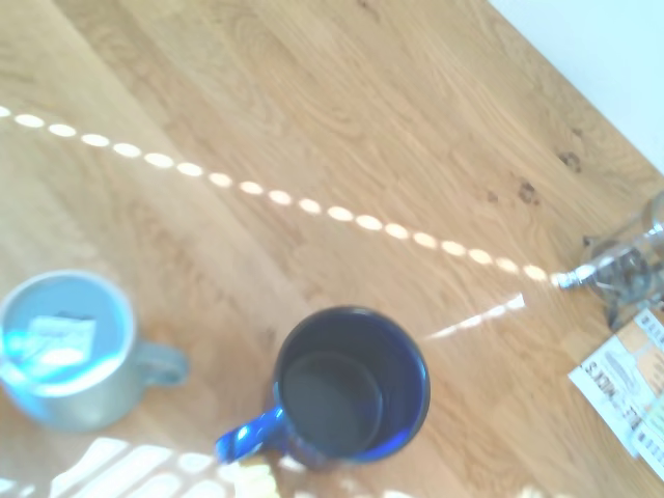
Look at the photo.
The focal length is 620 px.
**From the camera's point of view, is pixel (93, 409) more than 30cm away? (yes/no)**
yes

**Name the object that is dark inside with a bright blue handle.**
A mug

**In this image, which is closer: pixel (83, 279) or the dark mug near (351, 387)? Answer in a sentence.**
It's pixel (83, 279).

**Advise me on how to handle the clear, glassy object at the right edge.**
Grip it gently but securely and avoid knocking it, since it may be breakable.

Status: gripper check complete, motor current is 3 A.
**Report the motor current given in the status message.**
3 A

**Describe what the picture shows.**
Two mugs stand on a sunlit wooden surface, with a clear, glassy object and some printed paper at the right edge.

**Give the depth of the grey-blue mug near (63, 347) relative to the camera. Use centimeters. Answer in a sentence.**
It's roughly 35.9cm from the lens.

